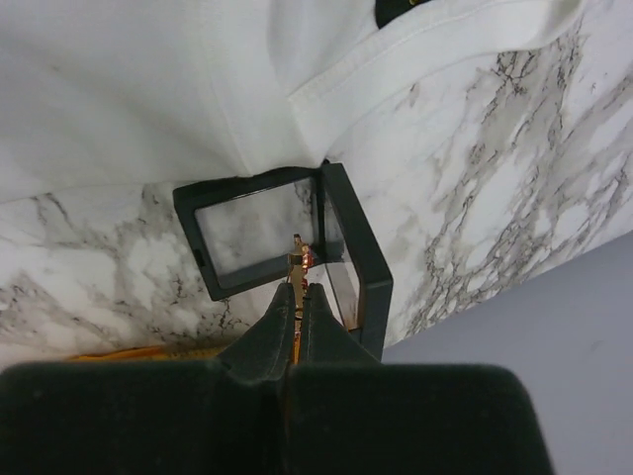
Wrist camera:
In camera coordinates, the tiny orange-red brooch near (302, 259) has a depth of 161 millimeters.
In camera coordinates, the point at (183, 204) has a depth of 163 millimeters.
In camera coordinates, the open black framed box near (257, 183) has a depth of 167 millimeters.
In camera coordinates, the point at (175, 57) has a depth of 121 millimeters.
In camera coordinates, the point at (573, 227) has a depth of 351 millimeters.
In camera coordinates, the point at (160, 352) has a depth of 227 millimeters.
